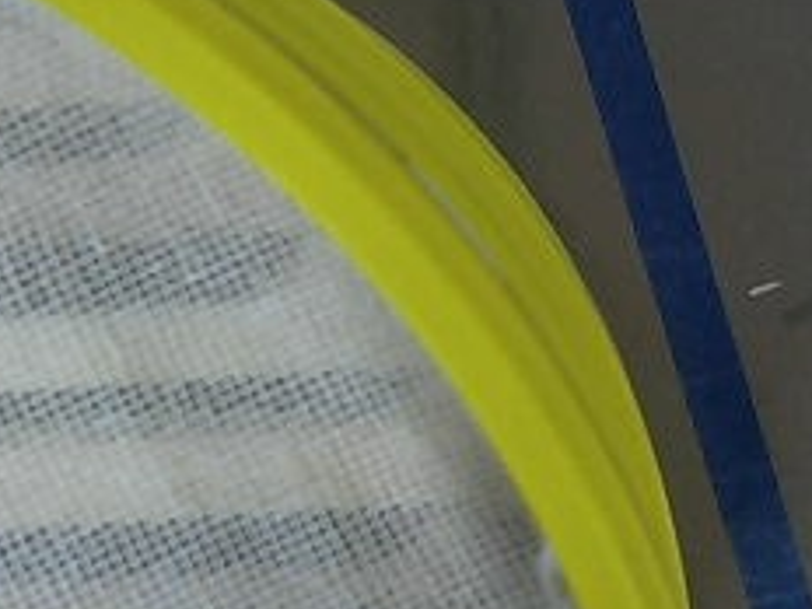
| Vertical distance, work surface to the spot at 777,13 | 0.0 inches |
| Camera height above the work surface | 9.9 inches |
